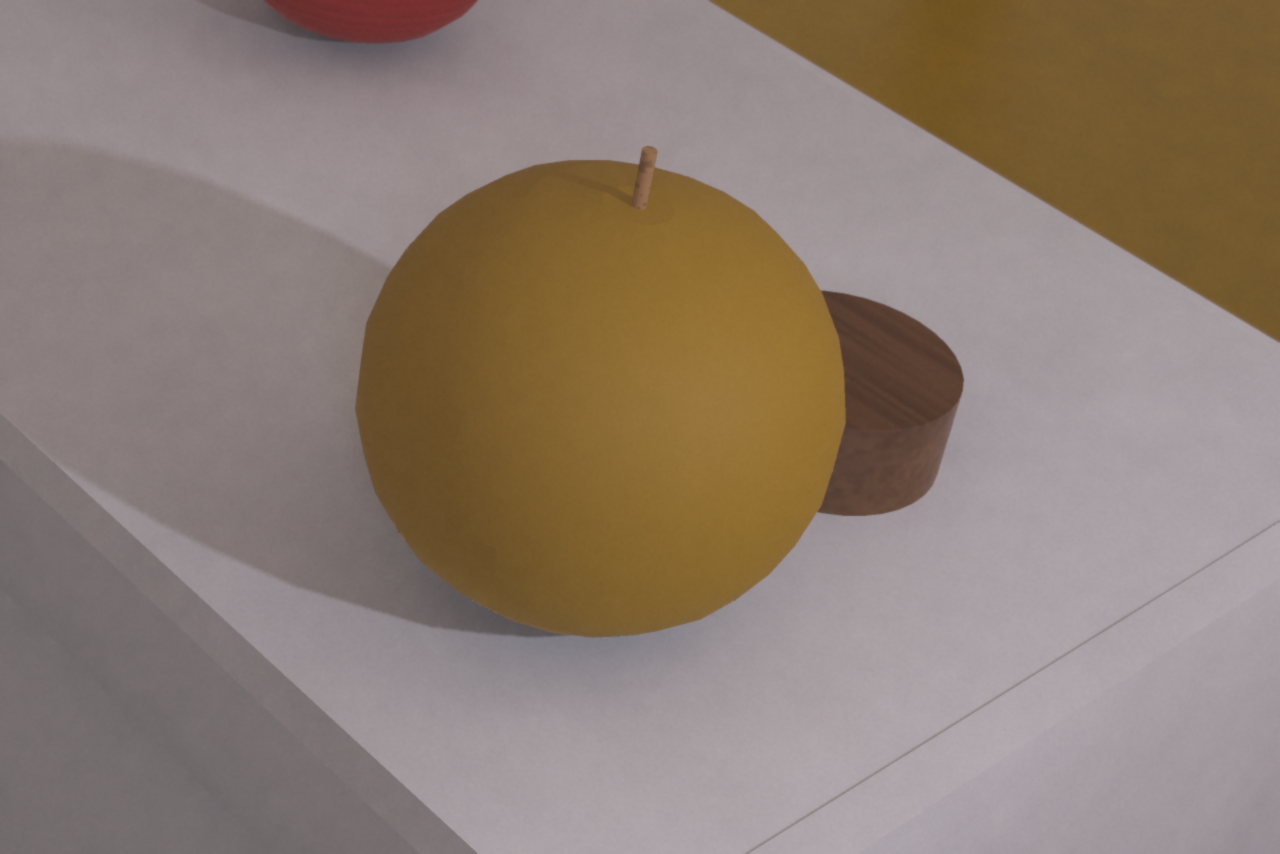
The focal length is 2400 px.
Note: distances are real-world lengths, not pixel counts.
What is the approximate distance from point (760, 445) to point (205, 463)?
11.4cm

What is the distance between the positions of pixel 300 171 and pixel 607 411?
7.09 inches

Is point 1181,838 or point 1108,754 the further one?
point 1181,838

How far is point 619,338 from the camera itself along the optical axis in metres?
0.367

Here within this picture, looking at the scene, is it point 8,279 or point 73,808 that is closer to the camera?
point 8,279

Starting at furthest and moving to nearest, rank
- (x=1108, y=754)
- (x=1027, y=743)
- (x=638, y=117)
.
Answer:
1. (x=638, y=117)
2. (x=1108, y=754)
3. (x=1027, y=743)

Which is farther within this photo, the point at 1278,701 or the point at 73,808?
the point at 73,808

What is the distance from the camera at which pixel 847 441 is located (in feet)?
1.458

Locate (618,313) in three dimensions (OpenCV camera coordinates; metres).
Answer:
(-0.003, -0.017, 0.368)

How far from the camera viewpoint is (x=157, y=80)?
1.786 feet

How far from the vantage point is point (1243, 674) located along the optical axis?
18.81 inches

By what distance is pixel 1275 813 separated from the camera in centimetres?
55.3

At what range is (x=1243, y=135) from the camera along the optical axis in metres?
2.844

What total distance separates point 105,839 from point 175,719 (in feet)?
0.113

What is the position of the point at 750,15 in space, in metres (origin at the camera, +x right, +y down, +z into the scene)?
(0.132, -0.493, 2.880)

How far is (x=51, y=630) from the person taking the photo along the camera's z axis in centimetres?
62.0

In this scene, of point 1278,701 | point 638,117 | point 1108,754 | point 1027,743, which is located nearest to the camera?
point 1027,743

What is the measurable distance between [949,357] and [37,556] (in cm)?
26.2

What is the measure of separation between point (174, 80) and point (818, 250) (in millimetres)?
151

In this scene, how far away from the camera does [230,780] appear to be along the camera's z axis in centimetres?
57.6

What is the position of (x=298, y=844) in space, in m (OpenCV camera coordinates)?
(-0.080, 0.098, 0.562)

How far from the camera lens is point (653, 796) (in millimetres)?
385

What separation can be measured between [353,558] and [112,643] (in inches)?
7.78
